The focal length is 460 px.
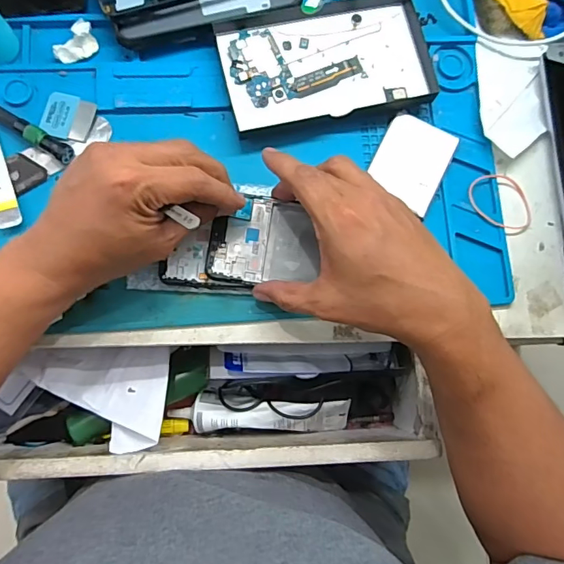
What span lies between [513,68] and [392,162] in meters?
0.160

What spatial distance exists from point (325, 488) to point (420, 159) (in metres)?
0.305

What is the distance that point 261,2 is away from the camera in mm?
407

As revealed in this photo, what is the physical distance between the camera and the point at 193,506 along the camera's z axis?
332 millimetres

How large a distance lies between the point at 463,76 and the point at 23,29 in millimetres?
395

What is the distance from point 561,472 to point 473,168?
0.251 metres

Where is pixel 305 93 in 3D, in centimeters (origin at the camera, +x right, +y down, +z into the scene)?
(2.1, -16.5, 40.3)

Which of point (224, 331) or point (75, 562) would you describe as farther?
point (224, 331)

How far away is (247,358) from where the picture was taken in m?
0.417

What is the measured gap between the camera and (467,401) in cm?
30.8

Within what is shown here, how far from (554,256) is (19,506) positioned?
2.026 feet

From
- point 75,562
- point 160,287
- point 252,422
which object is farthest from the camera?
point 252,422

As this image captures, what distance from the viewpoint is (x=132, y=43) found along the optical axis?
389 mm

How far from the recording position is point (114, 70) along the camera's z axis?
0.398m

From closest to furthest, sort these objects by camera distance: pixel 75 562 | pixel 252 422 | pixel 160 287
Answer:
pixel 75 562 < pixel 160 287 < pixel 252 422

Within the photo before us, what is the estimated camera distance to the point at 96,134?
0.391m

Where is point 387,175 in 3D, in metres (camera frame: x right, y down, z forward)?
(0.091, -0.092, 0.403)

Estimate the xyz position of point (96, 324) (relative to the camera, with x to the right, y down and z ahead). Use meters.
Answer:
(-0.149, 0.034, 0.371)

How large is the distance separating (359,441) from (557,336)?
19.3cm

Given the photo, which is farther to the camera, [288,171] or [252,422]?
[252,422]

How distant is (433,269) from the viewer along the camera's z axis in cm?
29.2

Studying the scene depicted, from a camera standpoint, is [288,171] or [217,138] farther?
[217,138]

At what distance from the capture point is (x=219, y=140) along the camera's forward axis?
403mm
